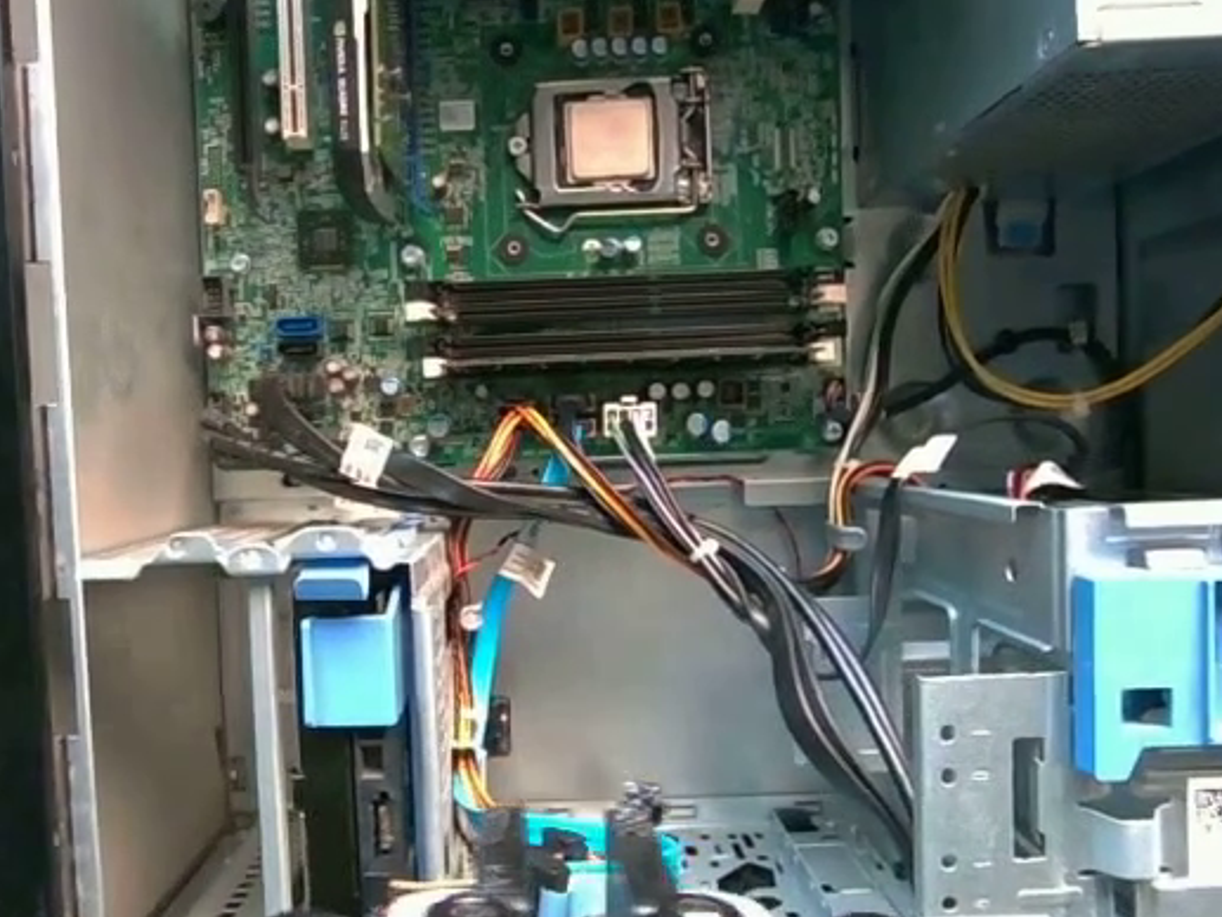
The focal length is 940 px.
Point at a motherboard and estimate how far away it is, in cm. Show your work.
Position in the image: (518, 138)
Endpoints: (202, 183), (840, 183)
Apparent span = 840 − 202 = 638 px
Physical span ≈ 24.3 cm
Depth = focal length × physical span / apparent span = 940 × 24.3 / 638 = 35.8 cm
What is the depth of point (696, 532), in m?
0.304
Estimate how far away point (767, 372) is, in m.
0.356
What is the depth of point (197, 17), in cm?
35.0
